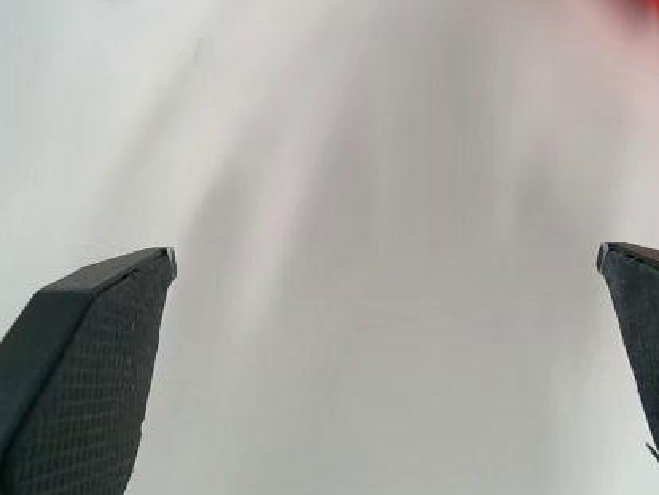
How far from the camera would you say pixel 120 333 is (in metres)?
0.082

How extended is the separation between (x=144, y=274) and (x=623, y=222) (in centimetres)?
12.9

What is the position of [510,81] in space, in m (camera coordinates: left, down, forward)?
(-0.056, -0.051, 0.190)

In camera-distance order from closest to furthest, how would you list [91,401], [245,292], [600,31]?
[91,401] < [245,292] < [600,31]

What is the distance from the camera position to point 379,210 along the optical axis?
17.3cm

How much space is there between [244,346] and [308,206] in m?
0.043

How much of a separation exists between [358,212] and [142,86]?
8.3cm

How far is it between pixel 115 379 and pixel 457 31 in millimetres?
164

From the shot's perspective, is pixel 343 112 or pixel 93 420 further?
pixel 343 112

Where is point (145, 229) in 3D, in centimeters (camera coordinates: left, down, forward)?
(5.0, -0.5, 17.5)

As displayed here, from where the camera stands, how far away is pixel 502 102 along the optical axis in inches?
7.36

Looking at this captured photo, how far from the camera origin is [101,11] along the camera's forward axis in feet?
0.705

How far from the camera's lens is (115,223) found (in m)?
0.177

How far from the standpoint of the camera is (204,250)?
0.171 meters

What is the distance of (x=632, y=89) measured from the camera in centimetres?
18.6

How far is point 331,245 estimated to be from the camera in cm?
16.9

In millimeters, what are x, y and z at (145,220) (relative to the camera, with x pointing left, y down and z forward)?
(51, -8, 177)

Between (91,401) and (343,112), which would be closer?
(91,401)

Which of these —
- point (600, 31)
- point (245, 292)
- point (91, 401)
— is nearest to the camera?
point (91, 401)

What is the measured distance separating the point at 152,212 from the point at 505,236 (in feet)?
0.319

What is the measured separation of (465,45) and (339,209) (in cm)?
7.2

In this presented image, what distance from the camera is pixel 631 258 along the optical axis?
9.3 cm

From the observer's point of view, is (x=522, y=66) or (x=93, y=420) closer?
(x=93, y=420)
